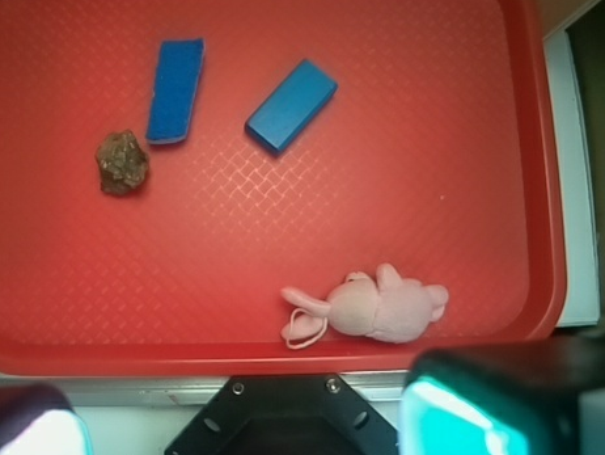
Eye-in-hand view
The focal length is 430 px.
From the camera, how far is the tray at (245, 340) (cm)? No need to be exact. Answer in JSON. -> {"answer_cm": 28}
Need depth of the small pink plush toy at (376, 307) from the camera. In cm, please. No need to be exact. Answer in JSON. -> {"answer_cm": 27}
Is point (157, 426) nearer to the camera than point (528, 248), or the other way round? Answer in JSON. -> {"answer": "point (157, 426)"}
Does point (11, 274) or point (473, 182) sit farther from the camera? Answer in JSON. -> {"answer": "point (473, 182)"}
